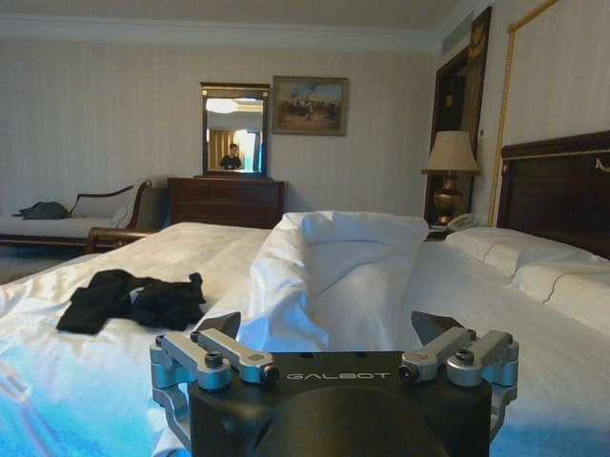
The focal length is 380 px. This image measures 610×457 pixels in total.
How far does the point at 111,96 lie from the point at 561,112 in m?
4.063

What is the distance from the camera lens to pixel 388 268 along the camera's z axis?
1.063m

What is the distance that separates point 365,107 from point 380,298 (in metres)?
3.490

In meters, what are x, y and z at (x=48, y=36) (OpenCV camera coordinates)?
(-2.700, -2.069, 3.887)

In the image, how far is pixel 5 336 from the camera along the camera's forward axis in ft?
2.449

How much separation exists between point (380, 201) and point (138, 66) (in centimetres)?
294.8

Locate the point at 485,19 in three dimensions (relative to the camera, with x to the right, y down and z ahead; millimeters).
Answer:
(1336, -1608, 2779)

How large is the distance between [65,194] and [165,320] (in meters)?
4.126

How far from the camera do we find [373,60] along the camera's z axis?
3.891 metres

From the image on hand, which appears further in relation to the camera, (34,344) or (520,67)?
(520,67)

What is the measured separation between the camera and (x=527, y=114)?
2.216m

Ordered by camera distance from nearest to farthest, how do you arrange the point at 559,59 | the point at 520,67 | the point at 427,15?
the point at 559,59
the point at 520,67
the point at 427,15

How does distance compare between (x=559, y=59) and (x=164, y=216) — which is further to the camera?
(x=164, y=216)

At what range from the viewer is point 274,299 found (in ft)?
1.771

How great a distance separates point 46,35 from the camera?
388.5cm

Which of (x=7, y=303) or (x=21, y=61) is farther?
(x=21, y=61)

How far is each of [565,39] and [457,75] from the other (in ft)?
6.034

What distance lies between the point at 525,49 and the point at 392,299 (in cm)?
219.9

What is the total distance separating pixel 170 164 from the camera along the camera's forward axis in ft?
13.376

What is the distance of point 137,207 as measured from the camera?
11.331ft

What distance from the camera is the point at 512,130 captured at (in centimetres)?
237.7

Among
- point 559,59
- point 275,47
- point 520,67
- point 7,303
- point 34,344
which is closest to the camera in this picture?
point 34,344

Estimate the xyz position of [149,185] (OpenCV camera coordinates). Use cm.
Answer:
(-144.0, -45.0, 342.0)
